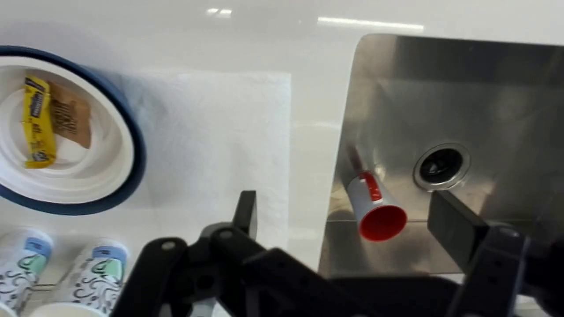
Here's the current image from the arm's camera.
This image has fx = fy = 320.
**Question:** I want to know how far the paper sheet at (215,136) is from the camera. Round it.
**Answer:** Around 38 centimetres.

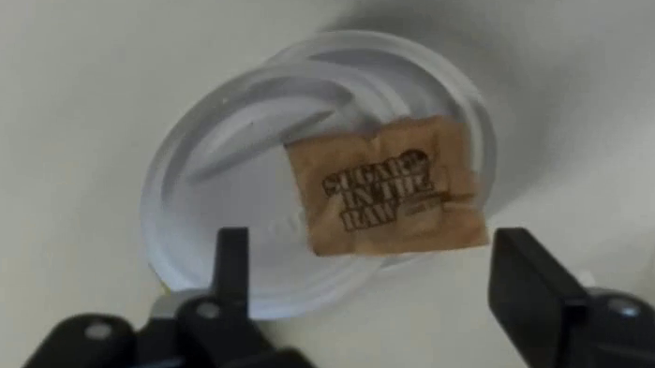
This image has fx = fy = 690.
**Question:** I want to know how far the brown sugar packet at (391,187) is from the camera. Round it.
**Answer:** Around 22 centimetres.

